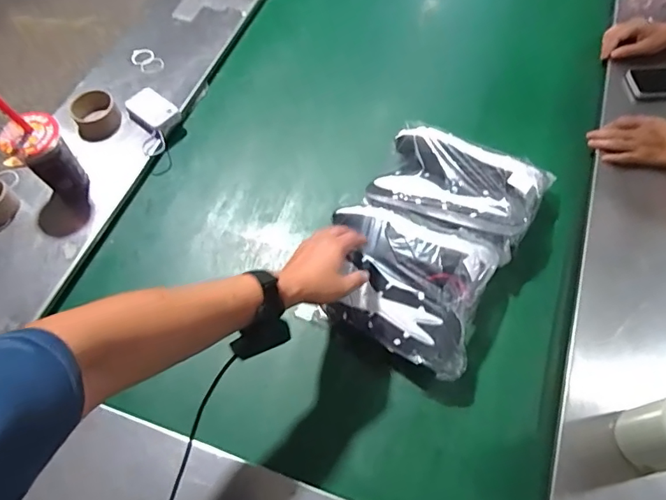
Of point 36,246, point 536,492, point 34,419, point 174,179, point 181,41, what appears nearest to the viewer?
point 34,419

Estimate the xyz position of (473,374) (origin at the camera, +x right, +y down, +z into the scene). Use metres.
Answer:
(0.212, 0.187, 0.712)

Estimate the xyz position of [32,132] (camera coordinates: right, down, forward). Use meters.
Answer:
(-0.479, -0.187, 0.771)

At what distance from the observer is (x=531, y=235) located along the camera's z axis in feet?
2.700

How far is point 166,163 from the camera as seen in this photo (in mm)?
944

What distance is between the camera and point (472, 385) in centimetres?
70.3

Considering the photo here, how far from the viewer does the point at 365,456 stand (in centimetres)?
66.7

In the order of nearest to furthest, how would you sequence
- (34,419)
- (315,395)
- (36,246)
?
(34,419)
(315,395)
(36,246)

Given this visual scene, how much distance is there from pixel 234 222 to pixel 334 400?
1.229 ft

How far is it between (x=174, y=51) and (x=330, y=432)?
2.825 feet

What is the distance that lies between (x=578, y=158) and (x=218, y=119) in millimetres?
737

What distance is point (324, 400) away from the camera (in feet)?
2.367

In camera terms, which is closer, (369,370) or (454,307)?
(454,307)

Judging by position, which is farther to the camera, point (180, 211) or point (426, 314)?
point (180, 211)

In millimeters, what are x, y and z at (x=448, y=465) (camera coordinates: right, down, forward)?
(162, 299, 657)

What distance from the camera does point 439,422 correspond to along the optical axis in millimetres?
685

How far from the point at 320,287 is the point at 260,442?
28.5 centimetres

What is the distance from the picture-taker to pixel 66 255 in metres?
0.820

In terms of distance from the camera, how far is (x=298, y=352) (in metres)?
0.760

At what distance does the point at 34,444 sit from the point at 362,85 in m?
1.147

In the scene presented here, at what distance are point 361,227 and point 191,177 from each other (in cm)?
39.5

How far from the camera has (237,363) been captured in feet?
2.502

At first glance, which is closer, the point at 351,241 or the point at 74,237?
the point at 351,241
